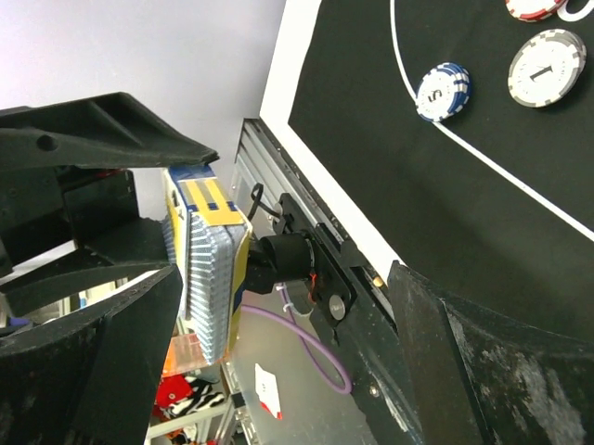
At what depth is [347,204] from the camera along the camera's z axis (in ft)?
1.373

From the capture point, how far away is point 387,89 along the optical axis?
1.144 feet

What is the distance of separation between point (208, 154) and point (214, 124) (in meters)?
0.464

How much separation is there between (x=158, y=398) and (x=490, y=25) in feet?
6.584

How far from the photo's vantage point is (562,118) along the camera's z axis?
223 millimetres

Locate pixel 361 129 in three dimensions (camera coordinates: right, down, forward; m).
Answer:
(0.066, -0.101, 0.386)

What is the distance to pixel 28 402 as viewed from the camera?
0.210ft

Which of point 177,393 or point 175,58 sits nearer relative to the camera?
point 175,58

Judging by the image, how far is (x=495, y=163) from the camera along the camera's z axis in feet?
0.863

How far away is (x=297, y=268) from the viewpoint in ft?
1.535

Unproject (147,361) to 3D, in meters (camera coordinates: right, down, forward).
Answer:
(-0.048, 0.043, 0.113)

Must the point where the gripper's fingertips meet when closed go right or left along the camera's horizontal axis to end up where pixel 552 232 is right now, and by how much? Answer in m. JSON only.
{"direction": "right", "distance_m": 0.171}

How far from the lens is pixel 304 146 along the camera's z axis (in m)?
0.486

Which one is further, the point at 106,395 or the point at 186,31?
the point at 186,31

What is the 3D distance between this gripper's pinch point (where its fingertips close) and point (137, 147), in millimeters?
112

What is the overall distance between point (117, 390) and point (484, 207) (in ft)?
0.871

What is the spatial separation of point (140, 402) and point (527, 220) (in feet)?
0.831

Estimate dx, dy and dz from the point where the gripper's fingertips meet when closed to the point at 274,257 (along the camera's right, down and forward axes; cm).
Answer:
(-2.5, 2.1, 30.5)

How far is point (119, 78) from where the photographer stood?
1.700 ft

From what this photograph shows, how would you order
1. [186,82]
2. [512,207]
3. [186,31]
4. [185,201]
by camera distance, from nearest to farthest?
[185,201]
[512,207]
[186,31]
[186,82]

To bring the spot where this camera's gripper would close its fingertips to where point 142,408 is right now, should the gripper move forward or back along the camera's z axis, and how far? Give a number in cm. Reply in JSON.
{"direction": "back", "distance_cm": 3.9}

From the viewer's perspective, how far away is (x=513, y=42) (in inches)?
9.61

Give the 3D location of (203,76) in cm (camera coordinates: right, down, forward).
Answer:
(-15.0, -23.2, 56.8)

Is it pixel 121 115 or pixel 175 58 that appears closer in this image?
pixel 121 115

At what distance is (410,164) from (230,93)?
0.385m

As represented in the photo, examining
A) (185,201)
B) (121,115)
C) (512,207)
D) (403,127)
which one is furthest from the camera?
(403,127)

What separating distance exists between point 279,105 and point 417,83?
0.262 metres
